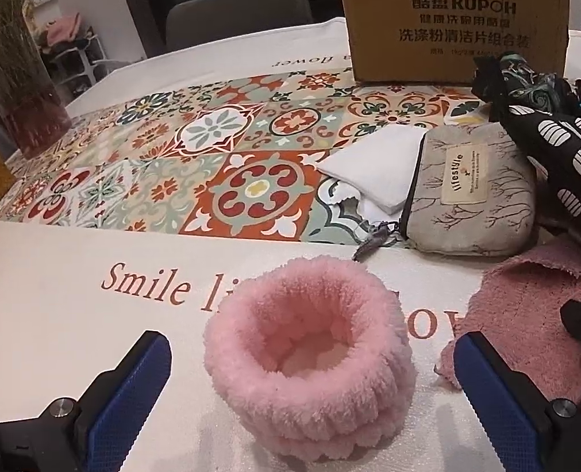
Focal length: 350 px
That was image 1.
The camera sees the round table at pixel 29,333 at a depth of 21.6 centimetres.
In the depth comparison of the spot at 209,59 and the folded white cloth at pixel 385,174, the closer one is the folded white cloth at pixel 385,174.
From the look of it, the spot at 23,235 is 32.4 centimetres from the camera.
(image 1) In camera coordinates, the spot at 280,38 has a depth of 59.1 centimetres.
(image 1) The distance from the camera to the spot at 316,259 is 13.6 centimetres.
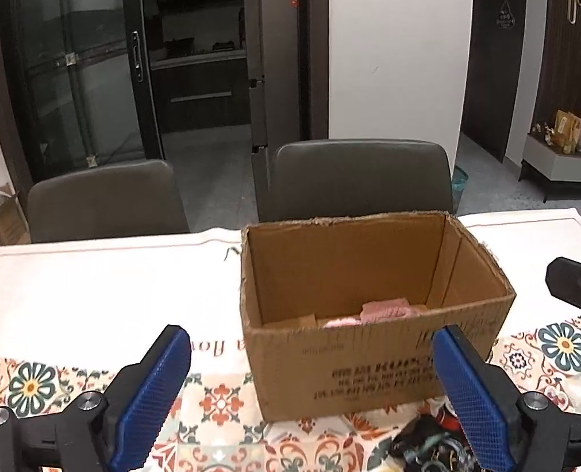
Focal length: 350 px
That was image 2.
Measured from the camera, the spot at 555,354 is 36.0 centimetres away.
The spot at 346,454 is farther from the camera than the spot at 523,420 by 24.0 centimetres.
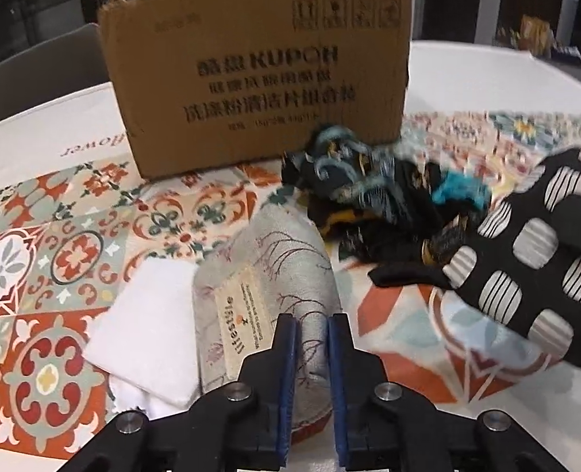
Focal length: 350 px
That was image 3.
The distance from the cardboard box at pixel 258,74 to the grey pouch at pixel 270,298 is 17.5 centimetres.
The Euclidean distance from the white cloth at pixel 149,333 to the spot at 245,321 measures 7.5 centimetres.
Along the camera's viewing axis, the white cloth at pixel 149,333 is 18.3 centimetres out.
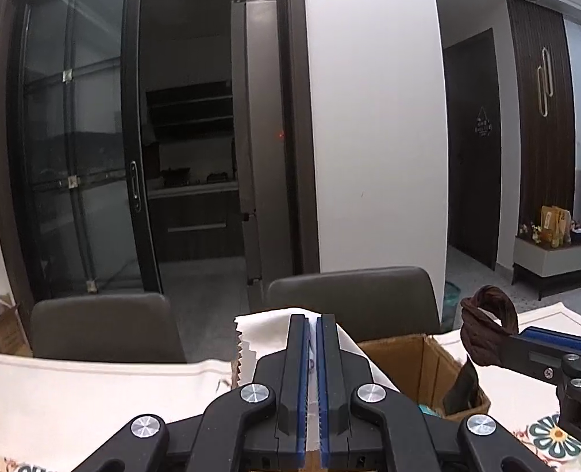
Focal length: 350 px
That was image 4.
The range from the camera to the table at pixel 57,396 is 50.5 centimetres.
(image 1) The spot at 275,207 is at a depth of 24.3 centimetres.
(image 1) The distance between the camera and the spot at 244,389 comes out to 10.6 centimetres.
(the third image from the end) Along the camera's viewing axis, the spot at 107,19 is 113.4 centimetres out.
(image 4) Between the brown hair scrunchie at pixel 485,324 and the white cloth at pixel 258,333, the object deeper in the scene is the brown hair scrunchie.
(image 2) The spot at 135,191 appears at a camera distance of 65.1 centimetres.
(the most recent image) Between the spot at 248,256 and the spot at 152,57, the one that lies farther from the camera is the spot at 152,57.
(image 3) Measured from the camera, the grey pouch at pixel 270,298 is 13.9 centimetres away.
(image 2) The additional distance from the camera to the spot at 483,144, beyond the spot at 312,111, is 158.6 centimetres.
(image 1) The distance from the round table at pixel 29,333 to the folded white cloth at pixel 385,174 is 29.5 centimetres.
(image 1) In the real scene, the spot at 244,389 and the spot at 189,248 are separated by 14.6 centimetres, point to point.
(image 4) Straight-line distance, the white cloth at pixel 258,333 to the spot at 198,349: 204.3 centimetres.
